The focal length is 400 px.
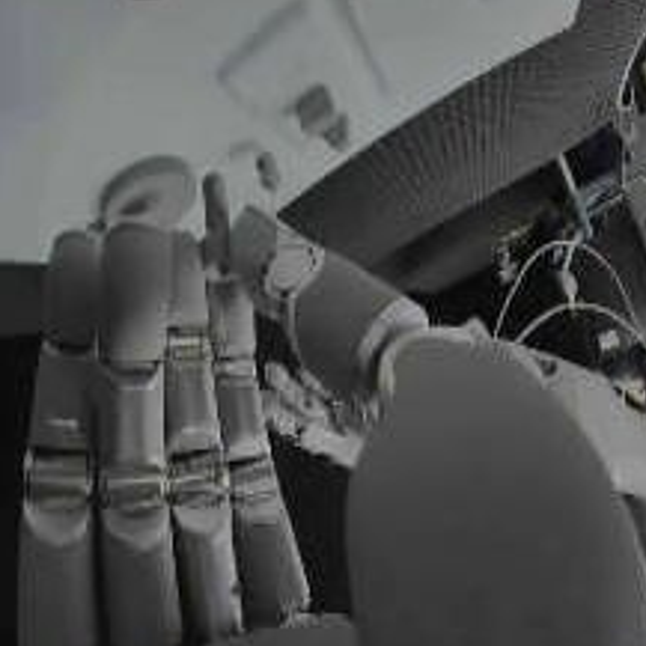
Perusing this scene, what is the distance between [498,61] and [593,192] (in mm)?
1039

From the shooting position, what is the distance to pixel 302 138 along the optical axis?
279 mm

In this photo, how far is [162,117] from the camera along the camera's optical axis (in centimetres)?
19.1

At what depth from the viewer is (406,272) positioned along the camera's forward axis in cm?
144.6

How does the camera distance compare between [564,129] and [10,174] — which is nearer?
[10,174]

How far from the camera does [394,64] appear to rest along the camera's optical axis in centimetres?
24.2

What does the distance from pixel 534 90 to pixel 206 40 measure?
349 mm

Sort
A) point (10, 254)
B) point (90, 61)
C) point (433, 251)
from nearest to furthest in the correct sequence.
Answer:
1. point (90, 61)
2. point (10, 254)
3. point (433, 251)

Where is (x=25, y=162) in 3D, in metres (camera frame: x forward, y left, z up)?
(0.157, 0.143, 0.067)

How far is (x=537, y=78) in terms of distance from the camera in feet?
1.123

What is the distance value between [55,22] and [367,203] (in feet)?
1.313

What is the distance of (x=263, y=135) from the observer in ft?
0.829

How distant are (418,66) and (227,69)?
0.138 meters

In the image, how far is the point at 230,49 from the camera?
0.575 feet

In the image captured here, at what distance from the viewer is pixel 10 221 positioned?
18.1cm

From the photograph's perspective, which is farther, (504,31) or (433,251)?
(433,251)

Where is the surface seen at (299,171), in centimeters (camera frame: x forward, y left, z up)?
(32.1, 1.9, 10.0)

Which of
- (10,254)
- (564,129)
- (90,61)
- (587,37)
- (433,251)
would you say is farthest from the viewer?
(433,251)

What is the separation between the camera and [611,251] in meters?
1.053

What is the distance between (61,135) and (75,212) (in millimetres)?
64

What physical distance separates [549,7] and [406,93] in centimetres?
12.1

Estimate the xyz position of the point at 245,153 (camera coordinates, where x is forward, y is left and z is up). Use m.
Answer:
(0.261, 0.052, 0.093)

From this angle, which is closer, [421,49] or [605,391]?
[421,49]
